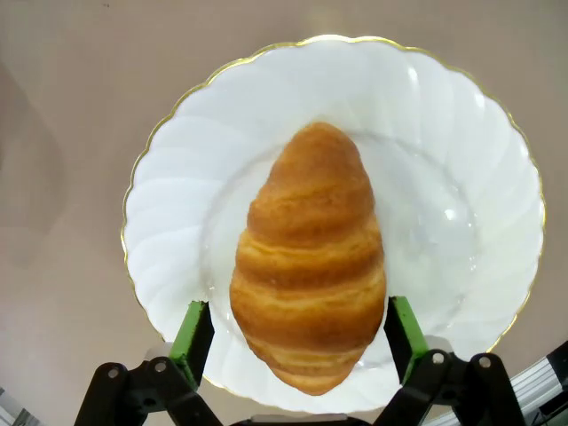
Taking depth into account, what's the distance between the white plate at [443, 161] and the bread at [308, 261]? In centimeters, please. 7.1 centimetres.
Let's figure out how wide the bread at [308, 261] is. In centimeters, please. 6.1 centimetres.
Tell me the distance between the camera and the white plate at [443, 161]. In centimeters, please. 12.1 centimetres.
